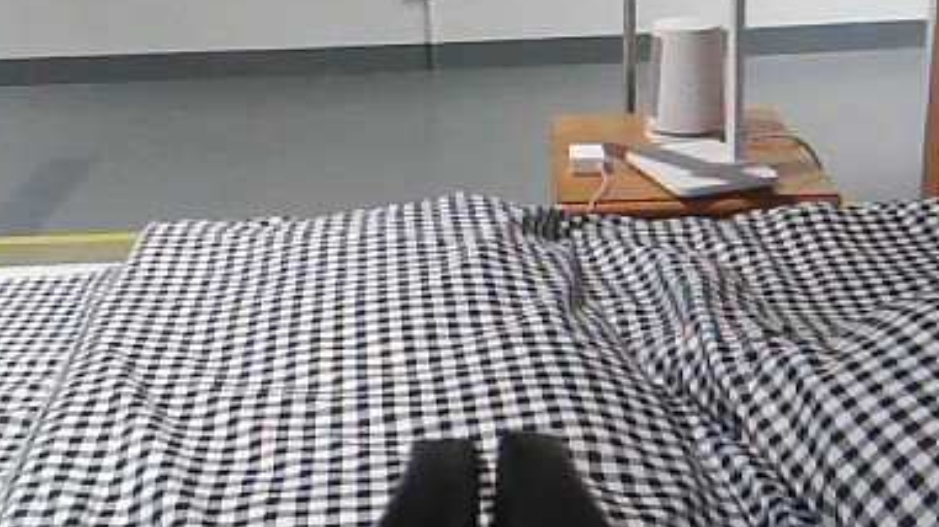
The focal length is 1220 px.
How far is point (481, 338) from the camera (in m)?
1.078
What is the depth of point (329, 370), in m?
1.050
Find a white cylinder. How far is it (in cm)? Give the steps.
Pixel: (688, 45)
Edge pixels: (686, 136), (689, 18)
Apparent span = sqrt((689 - 686)**2 + (136 - 18)**2) = 118 px
True span ~ 18.6 cm
Distance = focal length * true span / apparent span = 1220 * 18.6 / 118 = 192.3 cm
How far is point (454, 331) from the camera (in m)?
1.094
